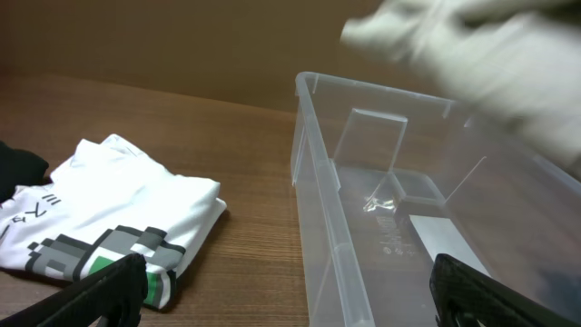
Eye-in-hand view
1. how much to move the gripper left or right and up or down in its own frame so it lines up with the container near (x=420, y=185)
Right: 20.6 cm, down: 16.7 cm.
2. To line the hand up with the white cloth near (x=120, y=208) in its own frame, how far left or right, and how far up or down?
Left: 15.6 cm, down: 8.1 cm.
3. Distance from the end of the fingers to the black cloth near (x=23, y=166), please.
Approx. 33.6 cm.
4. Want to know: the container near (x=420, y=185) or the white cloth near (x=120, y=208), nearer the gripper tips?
The white cloth.
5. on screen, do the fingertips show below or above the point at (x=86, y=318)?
Above.
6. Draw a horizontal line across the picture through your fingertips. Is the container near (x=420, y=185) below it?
No.
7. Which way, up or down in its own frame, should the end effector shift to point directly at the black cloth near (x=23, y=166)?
Down.
